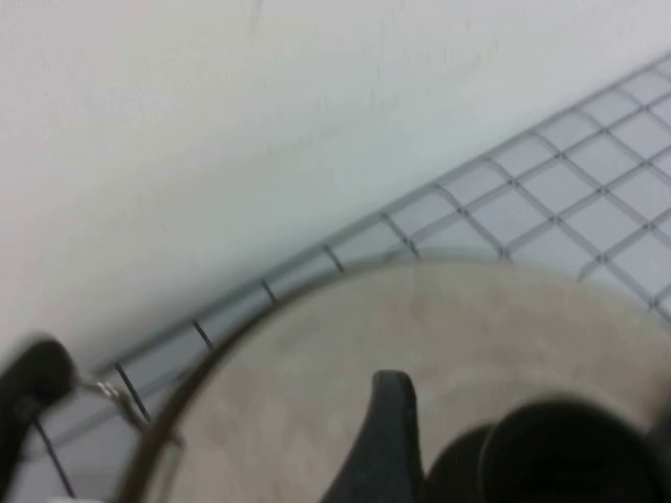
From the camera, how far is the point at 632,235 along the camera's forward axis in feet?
1.64

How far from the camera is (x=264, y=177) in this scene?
38.5 centimetres

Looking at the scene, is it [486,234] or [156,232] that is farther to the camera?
[486,234]

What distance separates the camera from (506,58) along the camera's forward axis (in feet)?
1.52

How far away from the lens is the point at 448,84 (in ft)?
1.45

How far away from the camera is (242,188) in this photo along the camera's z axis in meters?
0.38

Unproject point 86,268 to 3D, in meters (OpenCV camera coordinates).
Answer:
(-0.133, 0.005, 0.345)

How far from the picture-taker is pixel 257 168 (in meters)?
0.38

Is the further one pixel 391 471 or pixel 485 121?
pixel 485 121

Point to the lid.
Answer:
(347, 347)

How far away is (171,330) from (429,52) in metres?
0.24

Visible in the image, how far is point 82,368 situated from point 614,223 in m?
0.41

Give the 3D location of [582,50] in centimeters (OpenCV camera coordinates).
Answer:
(20.5, -17.2, 52.3)

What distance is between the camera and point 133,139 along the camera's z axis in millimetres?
312

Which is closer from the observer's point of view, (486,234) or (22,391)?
(22,391)

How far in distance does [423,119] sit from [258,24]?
6.76 inches

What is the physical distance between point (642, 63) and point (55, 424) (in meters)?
0.59

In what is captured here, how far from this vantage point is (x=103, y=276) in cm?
35.6

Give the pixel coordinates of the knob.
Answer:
(571, 456)
